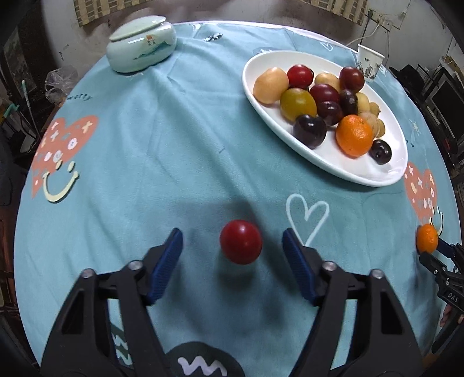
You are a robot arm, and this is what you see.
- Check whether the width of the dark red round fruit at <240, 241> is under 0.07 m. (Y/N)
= Y.
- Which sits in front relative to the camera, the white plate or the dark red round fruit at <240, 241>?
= dark red round fruit
